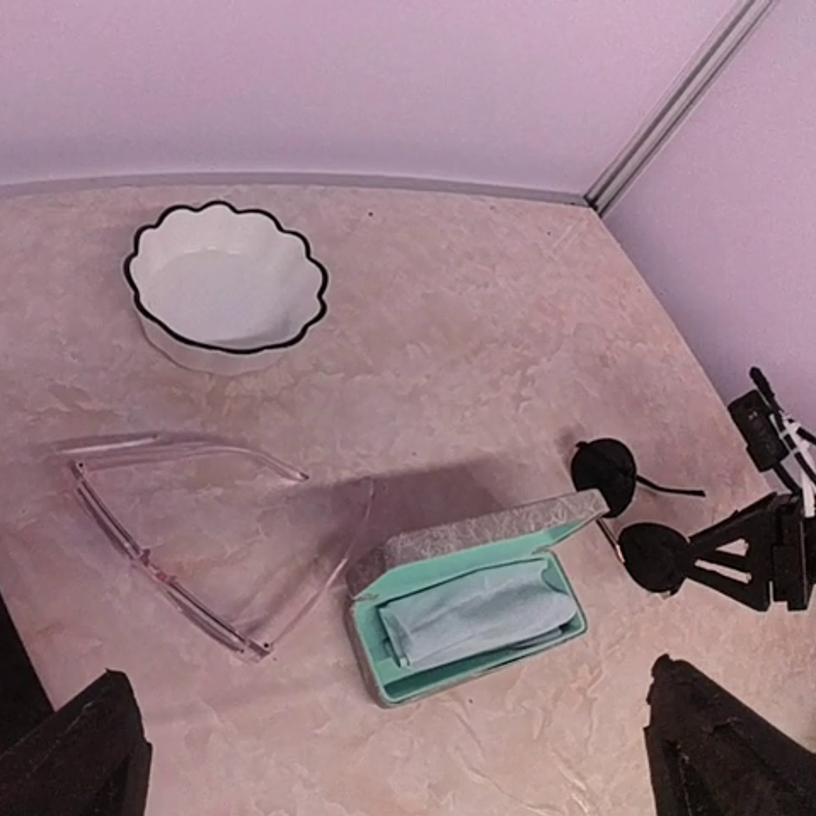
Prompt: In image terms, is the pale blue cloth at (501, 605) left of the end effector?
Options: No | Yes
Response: No

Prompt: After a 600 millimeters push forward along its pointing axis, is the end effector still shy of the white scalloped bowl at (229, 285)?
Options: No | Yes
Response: No

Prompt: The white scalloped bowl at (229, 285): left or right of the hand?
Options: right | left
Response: left

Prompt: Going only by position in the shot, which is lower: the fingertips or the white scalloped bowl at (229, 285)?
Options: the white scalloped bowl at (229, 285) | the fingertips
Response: the fingertips

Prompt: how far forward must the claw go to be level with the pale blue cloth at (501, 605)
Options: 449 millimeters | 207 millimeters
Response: 207 millimeters

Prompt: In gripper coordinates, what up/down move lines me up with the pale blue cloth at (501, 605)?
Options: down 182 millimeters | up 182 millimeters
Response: down 182 millimeters

